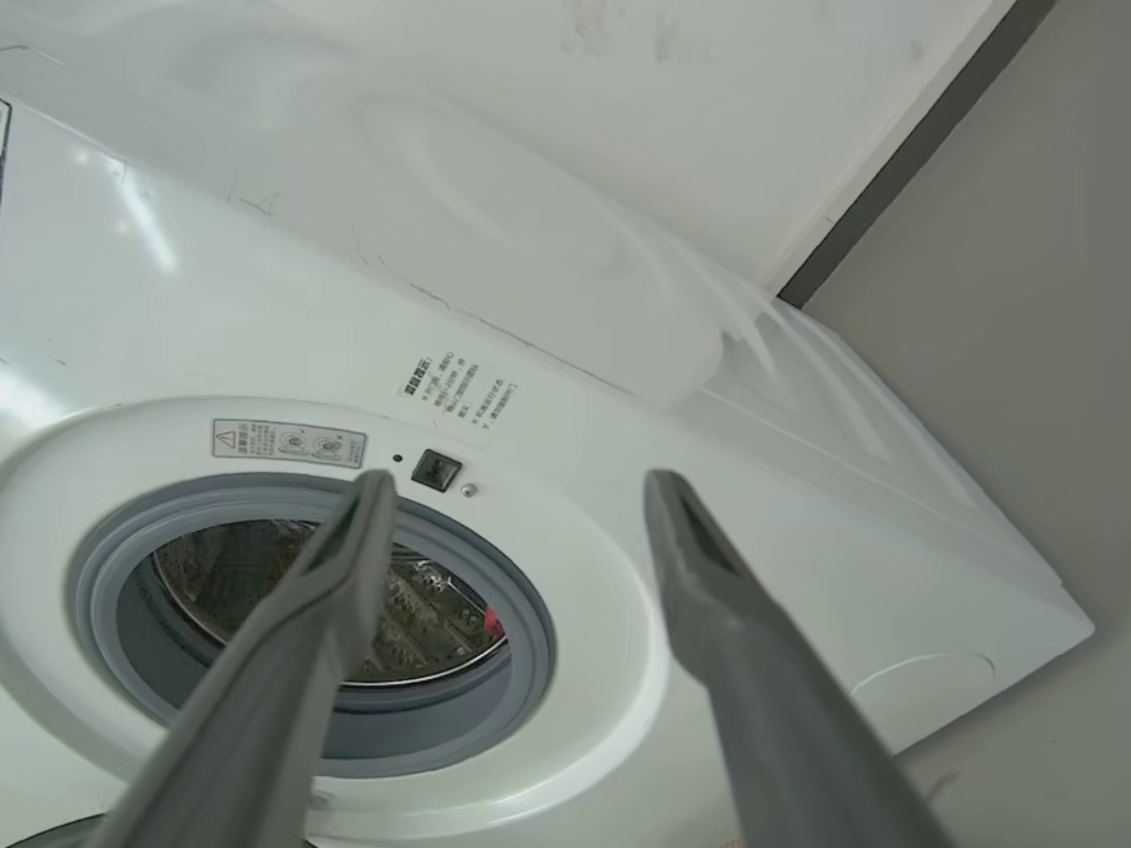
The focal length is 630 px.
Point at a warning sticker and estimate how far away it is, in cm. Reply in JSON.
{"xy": [242, 436], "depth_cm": 34.0}
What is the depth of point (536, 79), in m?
0.751
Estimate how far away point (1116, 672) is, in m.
0.419
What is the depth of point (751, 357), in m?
0.494
